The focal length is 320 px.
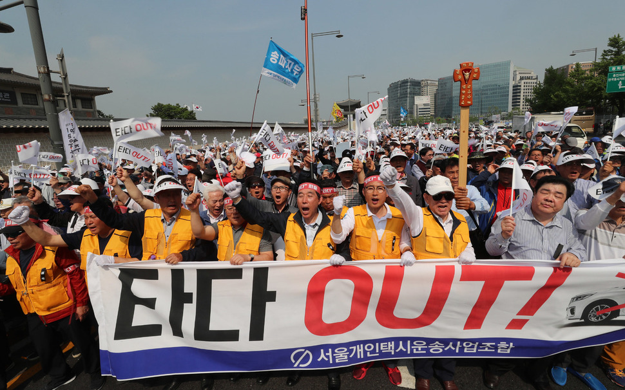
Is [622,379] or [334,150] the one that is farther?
[334,150]

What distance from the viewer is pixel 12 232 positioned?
3119 millimetres

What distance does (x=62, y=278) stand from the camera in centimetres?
339

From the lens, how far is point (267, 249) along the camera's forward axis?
348 cm

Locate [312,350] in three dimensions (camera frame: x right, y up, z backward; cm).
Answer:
(0, -149, -311)

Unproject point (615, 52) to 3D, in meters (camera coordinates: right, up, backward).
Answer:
(31.77, 14.96, -33.94)

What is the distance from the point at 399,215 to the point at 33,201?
536 centimetres

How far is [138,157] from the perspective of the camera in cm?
561

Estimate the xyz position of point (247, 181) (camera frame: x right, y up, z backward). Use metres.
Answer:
(-0.90, 0.19, -4.43)

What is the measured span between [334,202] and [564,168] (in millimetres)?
3882

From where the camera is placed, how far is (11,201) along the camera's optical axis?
3.97 metres

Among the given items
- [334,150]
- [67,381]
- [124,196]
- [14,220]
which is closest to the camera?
[14,220]

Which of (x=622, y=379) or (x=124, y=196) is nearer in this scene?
(x=622, y=379)

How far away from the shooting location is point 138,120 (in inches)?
199

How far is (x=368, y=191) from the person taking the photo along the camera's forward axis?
3213 mm

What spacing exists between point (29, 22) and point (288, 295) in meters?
7.79

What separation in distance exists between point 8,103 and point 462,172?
38.9 meters

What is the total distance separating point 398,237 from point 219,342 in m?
2.02

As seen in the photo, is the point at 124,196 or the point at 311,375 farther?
the point at 124,196

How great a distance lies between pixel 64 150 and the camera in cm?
685

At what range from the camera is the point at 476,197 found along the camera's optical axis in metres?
4.20

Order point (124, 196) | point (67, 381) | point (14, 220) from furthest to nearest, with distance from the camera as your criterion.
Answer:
point (124, 196), point (67, 381), point (14, 220)

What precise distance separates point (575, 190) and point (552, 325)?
2.11m
